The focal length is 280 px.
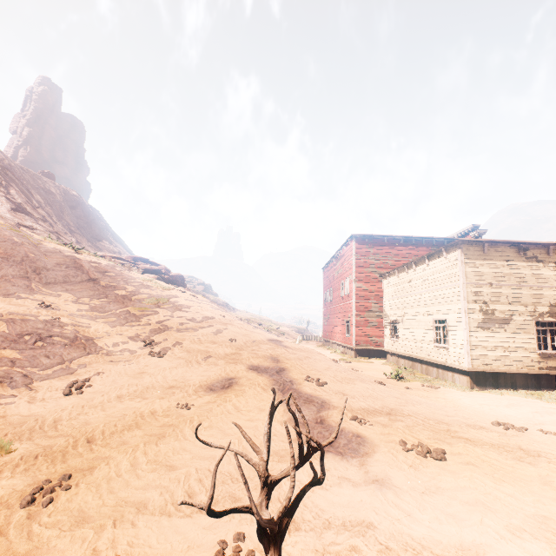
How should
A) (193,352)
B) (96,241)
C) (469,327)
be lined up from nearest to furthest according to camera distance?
(193,352)
(469,327)
(96,241)

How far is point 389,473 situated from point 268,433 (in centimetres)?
367

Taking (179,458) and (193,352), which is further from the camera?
(193,352)

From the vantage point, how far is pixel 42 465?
15.5 ft

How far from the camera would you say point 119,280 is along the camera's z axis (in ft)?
53.5

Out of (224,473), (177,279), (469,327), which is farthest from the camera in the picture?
(177,279)

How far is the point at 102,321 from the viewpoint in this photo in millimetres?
11781

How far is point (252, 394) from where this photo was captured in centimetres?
808

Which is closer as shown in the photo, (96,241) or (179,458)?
(179,458)

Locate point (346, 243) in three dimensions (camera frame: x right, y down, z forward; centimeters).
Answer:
(697, -351, 2842)

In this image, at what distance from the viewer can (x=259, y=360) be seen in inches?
431

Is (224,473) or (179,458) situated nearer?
(224,473)

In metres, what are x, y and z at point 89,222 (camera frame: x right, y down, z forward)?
(-40.97, -11.96, 60.28)

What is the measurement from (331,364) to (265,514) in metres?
10.4

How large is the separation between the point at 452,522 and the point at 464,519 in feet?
0.84

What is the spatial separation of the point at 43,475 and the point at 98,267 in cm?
1464

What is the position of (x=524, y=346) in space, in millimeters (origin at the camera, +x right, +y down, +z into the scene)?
(11690, 3237, 13195)

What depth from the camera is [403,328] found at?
774 inches

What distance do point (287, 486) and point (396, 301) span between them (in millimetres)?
18770

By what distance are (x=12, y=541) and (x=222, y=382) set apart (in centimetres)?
561

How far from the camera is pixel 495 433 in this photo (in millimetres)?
7188

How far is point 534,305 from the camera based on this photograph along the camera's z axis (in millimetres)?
13531

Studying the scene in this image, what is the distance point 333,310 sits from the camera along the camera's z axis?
33594mm
